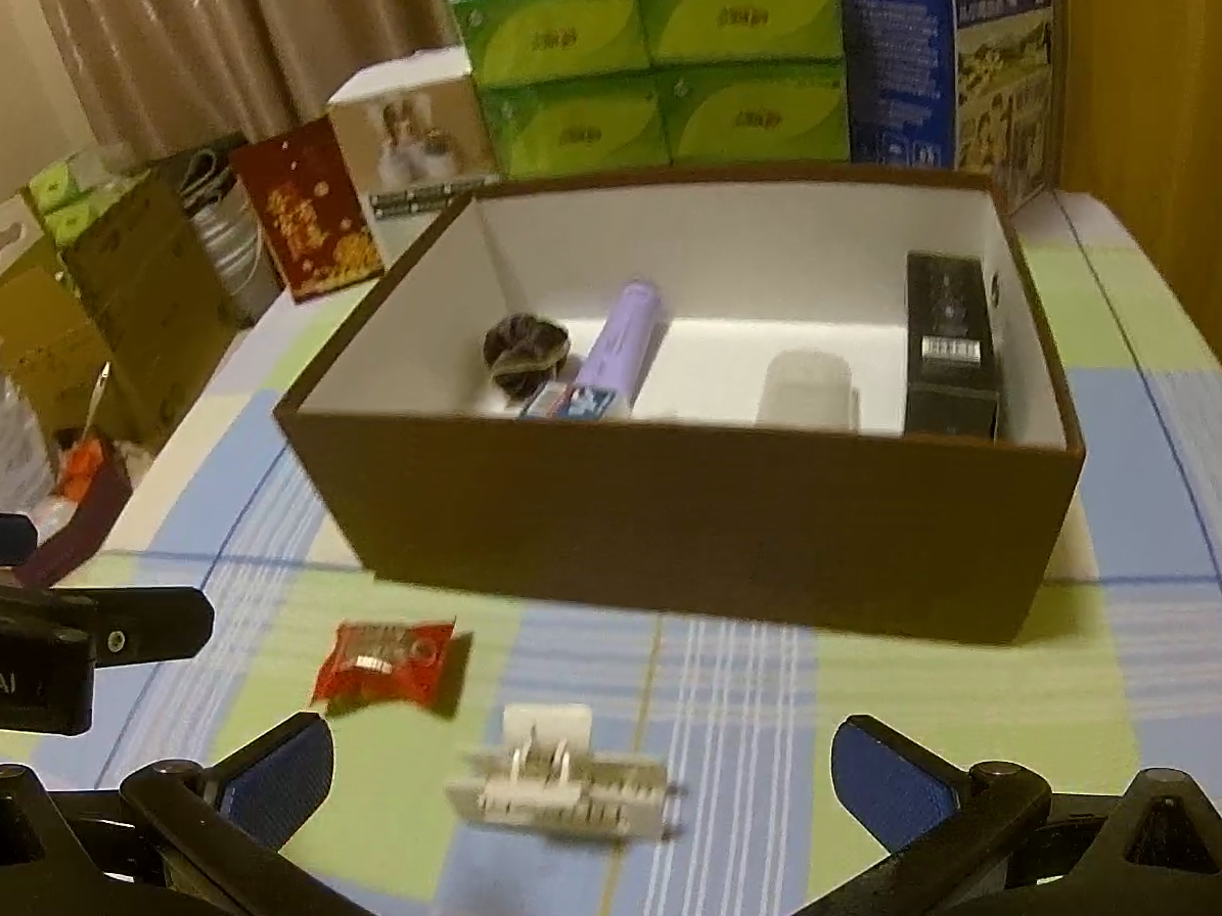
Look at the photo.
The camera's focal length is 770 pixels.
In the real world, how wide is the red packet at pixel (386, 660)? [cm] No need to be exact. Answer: About 4 centimeters
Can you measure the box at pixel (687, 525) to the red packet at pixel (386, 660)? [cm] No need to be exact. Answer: About 15 centimeters
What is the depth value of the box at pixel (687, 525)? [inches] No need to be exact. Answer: About 12 inches
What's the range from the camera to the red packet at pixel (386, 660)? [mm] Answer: About 344 millimeters
